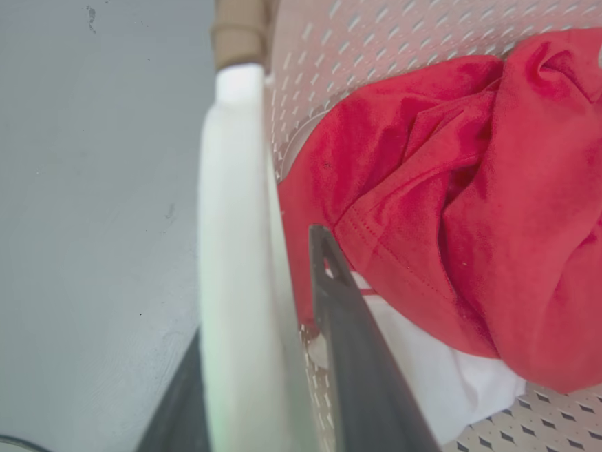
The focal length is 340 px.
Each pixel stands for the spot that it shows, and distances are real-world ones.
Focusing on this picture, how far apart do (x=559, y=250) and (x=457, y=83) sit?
0.327 feet

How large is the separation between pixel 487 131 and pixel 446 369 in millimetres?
122

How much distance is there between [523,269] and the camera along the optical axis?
5.96 inches

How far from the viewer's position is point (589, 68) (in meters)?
0.164

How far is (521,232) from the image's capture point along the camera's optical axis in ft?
0.503

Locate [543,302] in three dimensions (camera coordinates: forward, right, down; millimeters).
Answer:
(156, 113, 35)

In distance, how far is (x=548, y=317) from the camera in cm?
16.6

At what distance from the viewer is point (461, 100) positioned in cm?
17.1

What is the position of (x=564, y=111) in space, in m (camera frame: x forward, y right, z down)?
(0.157, 0.126, -0.055)

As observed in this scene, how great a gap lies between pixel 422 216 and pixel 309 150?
0.068 m

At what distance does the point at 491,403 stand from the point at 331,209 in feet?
0.449

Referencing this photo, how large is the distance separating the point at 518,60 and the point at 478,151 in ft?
0.153

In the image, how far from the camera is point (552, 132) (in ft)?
0.505

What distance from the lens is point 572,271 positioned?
169 mm

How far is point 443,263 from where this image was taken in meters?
0.171

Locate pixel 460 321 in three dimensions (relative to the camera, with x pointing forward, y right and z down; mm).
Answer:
(169, 79, 47)

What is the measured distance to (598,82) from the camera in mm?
166

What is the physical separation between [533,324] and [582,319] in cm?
4.1
